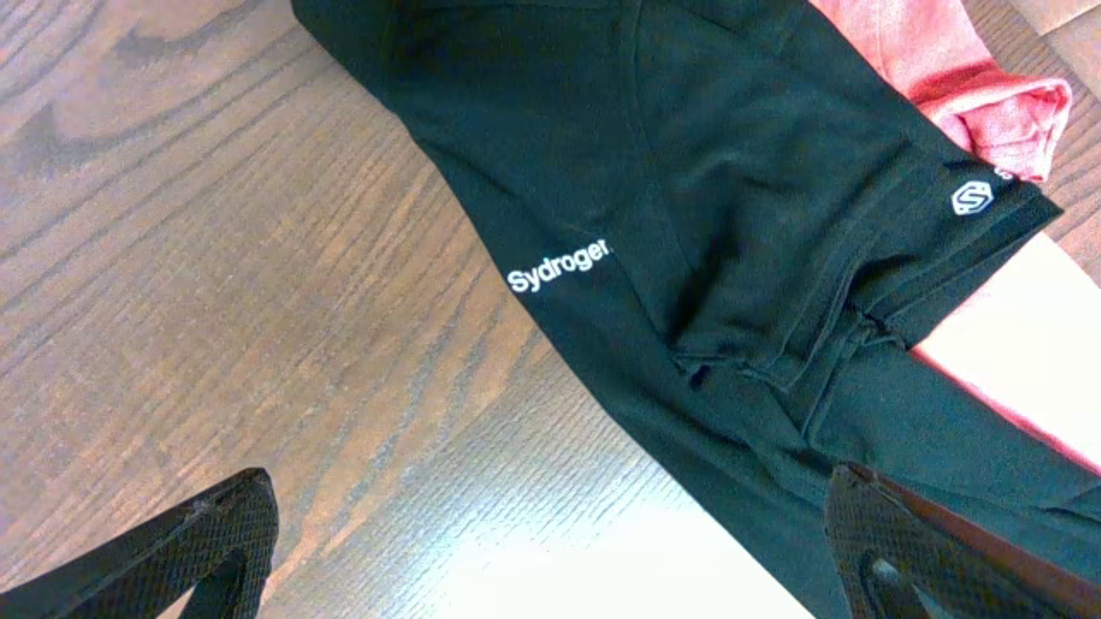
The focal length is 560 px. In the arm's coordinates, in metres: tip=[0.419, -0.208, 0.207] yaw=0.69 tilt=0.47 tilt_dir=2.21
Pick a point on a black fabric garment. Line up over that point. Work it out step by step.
Black fabric garment: pixel (740, 224)
Going straight down, the gripper lands at: (536, 387)
Error right in the image: about 0.107 m
Error up in the image: about 0.088 m
Image right, in the arm's axes = (cos(yaw), sin(yaw)) = (cos(0.69), sin(0.69)) = (0.771, 0.637)
Image up, in the arm's axes = (-sin(yaw), cos(yaw)) = (-0.637, 0.771)
Move = error right * image right + error up * image up = 0.107 * (0.771, 0.637) + 0.088 * (-0.637, 0.771) = (0.026, 0.136) m
New position = tip + move = (0.419, -0.208) + (0.026, 0.136) = (0.445, -0.072) m
Length of the move = sqrt(0.026^2 + 0.136^2) = 0.138 m
Lined up to begin with (within 0.02 m)? 0.138 >= 0.02, so no
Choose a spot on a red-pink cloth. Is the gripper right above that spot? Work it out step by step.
Red-pink cloth: pixel (1015, 344)
Going straight down, the gripper lands at: (536, 387)
Error right in the image: about 0.262 m
Error up in the image: about 0.025 m
Image right, in the arm's axes = (cos(yaw), sin(yaw)) = (cos(0.69), sin(0.69)) = (0.771, 0.637)
Image up, in the arm's axes = (-sin(yaw), cos(yaw)) = (-0.637, 0.771)
Move = error right * image right + error up * image up = 0.262 * (0.771, 0.637) + 0.025 * (-0.637, 0.771) = (0.186, 0.186) m
New position = tip + move = (0.419, -0.208) + (0.186, 0.186) = (0.605, -0.022) m
Length of the move = sqrt(0.186^2 + 0.186^2) = 0.263 m
Lined up (within 0.02 m)? 0.263 >= 0.02, so no
